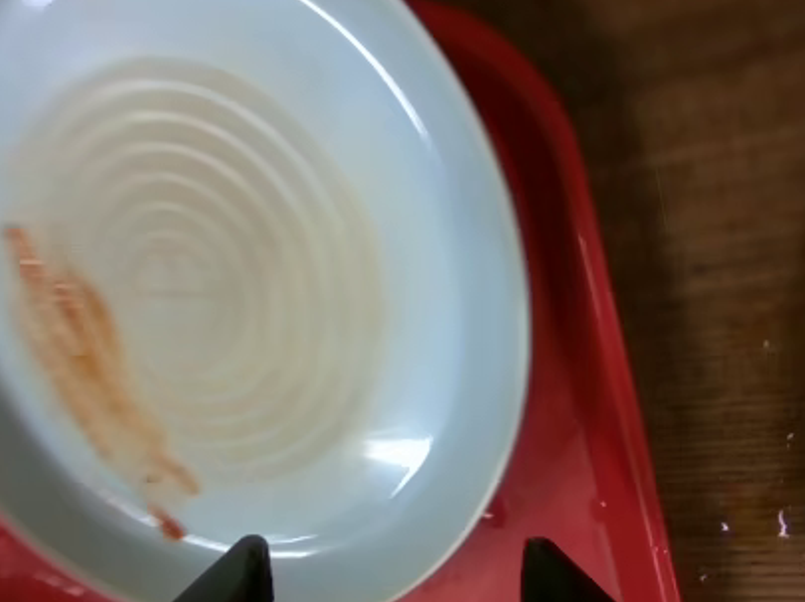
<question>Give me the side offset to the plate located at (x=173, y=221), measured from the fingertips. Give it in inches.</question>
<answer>2.2in left</answer>
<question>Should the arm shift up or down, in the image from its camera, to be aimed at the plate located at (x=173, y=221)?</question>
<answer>up</answer>
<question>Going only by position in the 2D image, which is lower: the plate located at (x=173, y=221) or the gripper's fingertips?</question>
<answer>the gripper's fingertips</answer>
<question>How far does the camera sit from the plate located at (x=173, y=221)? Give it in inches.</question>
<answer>6.4in</answer>
